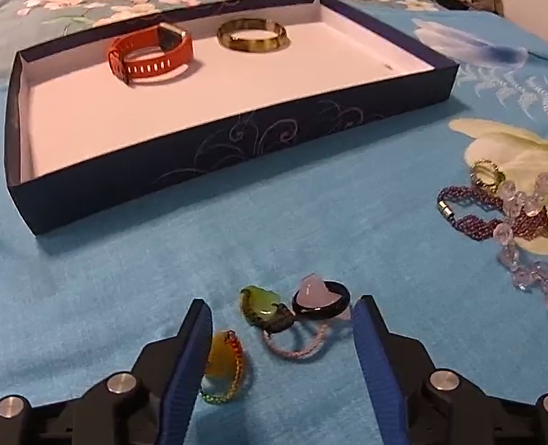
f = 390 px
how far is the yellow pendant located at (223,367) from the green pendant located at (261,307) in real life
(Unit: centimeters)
2.8 cm

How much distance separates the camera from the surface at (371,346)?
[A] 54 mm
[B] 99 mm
B

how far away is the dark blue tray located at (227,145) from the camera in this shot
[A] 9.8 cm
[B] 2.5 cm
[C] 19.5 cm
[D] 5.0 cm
C

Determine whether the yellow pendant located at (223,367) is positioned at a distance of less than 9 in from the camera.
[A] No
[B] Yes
B

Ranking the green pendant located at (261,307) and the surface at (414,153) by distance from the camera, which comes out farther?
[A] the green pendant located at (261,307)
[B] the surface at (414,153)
B

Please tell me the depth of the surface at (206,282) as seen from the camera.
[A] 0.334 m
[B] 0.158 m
B

